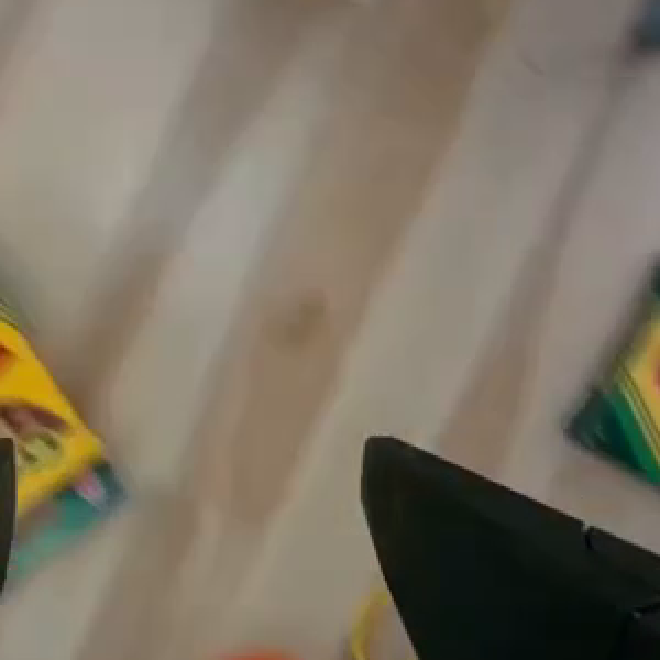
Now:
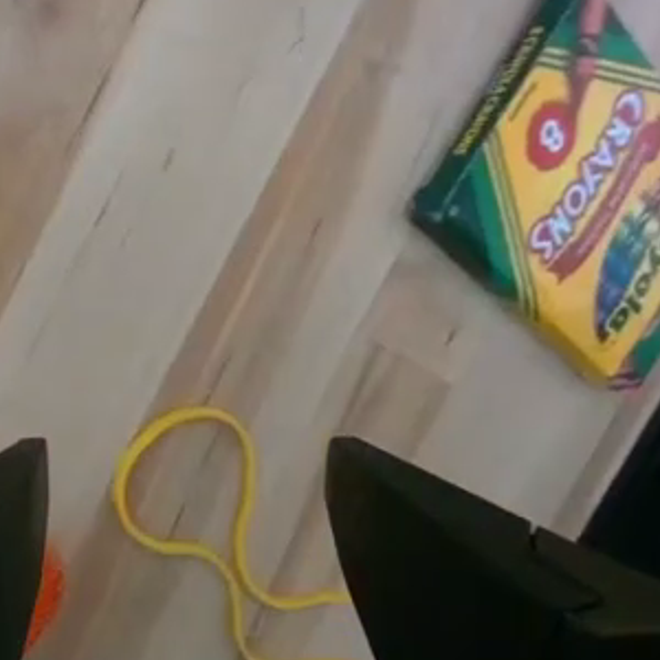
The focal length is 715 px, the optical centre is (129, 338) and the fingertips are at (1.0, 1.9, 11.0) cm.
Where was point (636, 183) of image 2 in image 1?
out of view
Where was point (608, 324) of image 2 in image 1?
out of view
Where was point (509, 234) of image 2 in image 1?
[651, 442]
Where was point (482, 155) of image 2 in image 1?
[616, 386]
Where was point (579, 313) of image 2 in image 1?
out of view
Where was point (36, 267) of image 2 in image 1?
[294, 486]
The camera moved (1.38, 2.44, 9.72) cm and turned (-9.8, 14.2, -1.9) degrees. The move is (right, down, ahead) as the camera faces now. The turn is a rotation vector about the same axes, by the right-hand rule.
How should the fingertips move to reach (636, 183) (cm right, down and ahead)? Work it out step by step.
Match in image 1: out of view, so can't triangulate
Estimated depth ≈ 20.3 cm
Right of the camera ≈ 14.6 cm
Down from the camera ≈ -4.5 cm
From the fingertips = (right, down, depth) - fingertips = (14.6, -4.5, 20.3) - (1.0, 1.9, 11.0) = (13.6, -6.4, 9.3) cm
Between the fingers? no
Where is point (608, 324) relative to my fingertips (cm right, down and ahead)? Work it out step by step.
Match in image 1: out of view, so can't triangulate
Estimated depth ≈ 21.6 cm
Right of the camera ≈ 14.7 cm
Down from the camera ≈ -0.4 cm
From the fingertips = (right, down, depth) - fingertips = (14.7, -0.4, 21.6) - (1.0, 1.9, 11.0) = (13.7, -2.3, 10.6) cm
Between the fingers? no
